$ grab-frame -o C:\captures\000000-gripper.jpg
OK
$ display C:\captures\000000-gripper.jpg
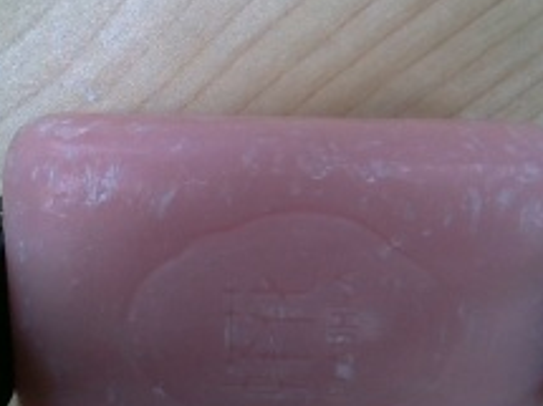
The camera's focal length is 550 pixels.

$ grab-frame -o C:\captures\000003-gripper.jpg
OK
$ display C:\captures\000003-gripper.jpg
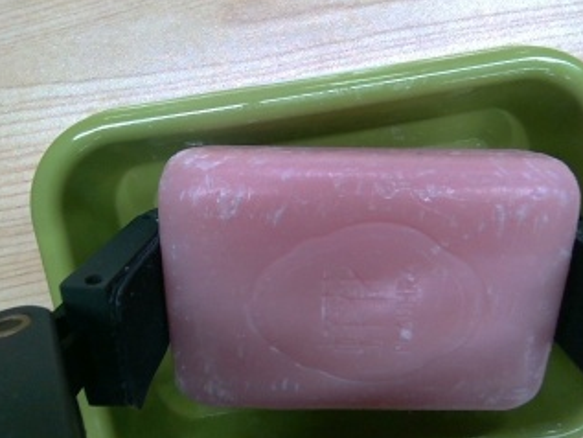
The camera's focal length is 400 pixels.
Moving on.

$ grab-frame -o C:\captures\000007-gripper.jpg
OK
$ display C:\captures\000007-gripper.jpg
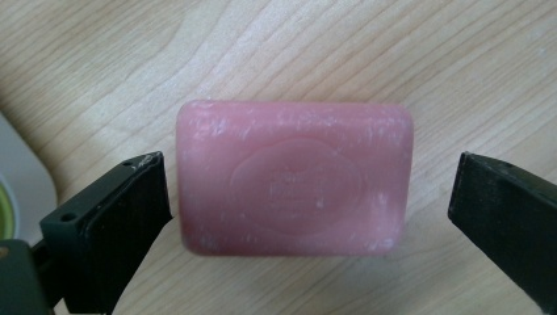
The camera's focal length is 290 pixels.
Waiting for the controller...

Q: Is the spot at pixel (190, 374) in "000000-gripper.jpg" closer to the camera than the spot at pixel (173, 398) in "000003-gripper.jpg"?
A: yes
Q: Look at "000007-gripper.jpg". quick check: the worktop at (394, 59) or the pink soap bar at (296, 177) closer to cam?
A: pink soap bar
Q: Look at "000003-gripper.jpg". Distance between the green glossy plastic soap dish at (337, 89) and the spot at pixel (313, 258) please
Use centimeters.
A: 3.7
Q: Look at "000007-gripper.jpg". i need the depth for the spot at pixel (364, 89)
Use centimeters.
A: 11.5
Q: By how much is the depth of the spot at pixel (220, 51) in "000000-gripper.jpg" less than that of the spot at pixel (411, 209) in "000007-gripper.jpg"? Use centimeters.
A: 3.1
